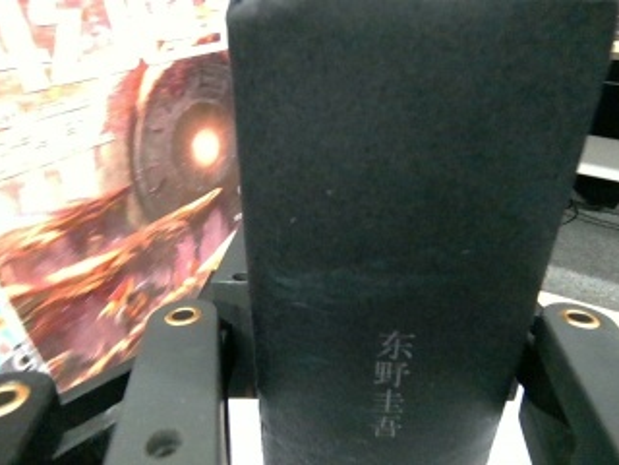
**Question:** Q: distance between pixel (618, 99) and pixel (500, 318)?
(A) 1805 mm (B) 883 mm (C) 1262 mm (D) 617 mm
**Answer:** A

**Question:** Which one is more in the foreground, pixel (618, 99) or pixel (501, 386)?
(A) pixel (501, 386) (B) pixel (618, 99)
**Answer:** A

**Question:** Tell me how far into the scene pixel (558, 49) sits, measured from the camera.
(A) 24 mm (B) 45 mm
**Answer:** B

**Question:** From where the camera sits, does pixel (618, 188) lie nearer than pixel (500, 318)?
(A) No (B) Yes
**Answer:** A

